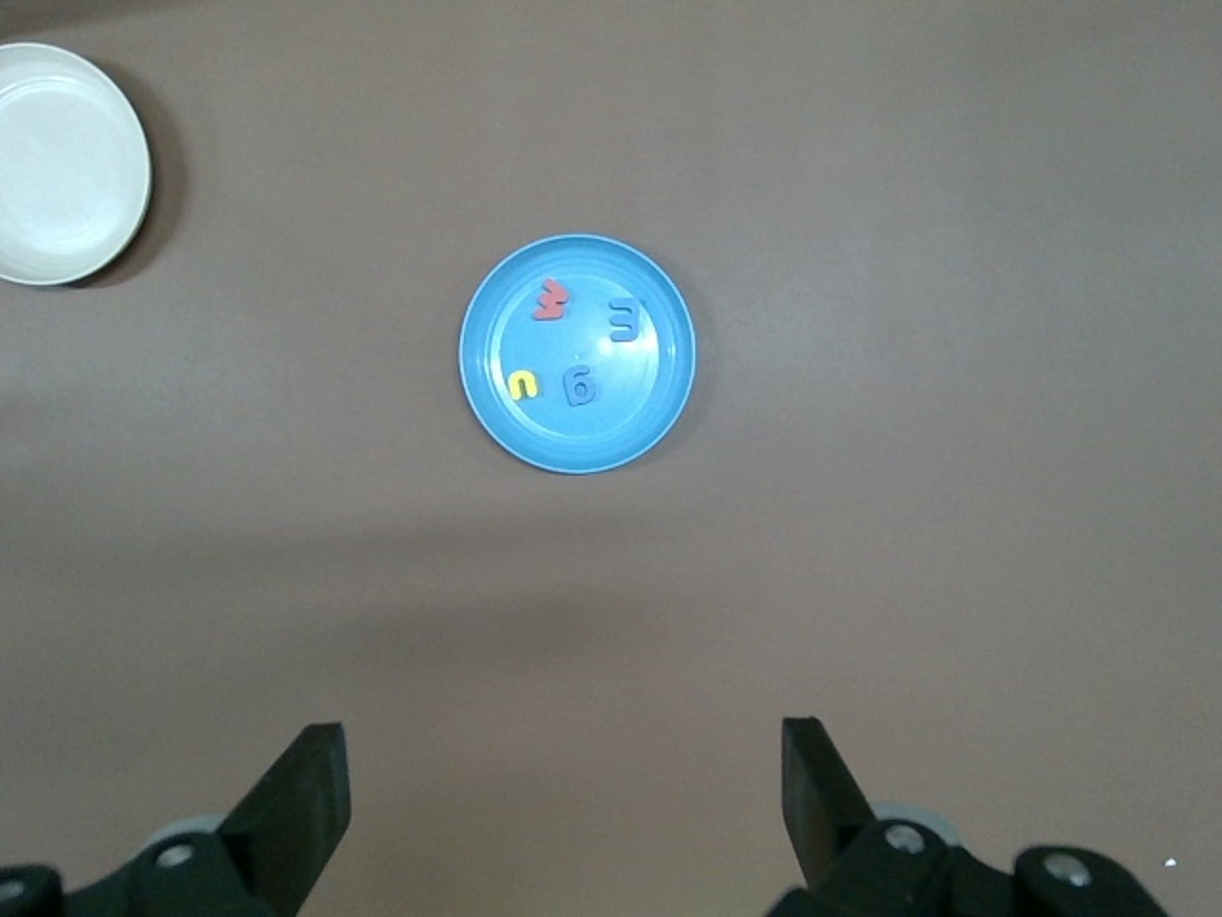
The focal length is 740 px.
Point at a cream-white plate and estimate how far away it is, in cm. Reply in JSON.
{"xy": [65, 163], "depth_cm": 63.9}
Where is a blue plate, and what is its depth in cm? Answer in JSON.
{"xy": [573, 432], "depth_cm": 63.8}
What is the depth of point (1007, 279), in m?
0.62
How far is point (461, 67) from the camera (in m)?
0.62
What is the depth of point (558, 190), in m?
0.63
